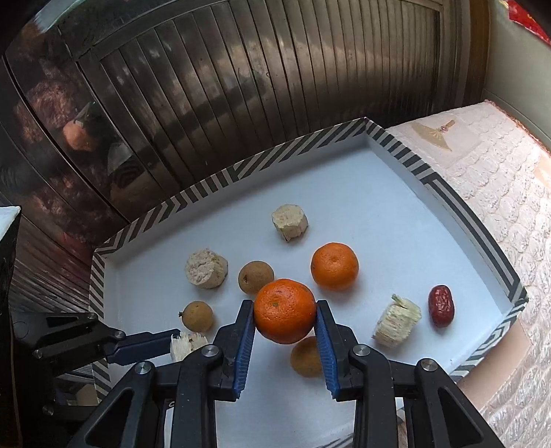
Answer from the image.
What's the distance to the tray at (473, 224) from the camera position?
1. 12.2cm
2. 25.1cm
1
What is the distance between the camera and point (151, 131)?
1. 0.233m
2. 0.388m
1
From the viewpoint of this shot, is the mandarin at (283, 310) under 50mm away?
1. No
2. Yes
1
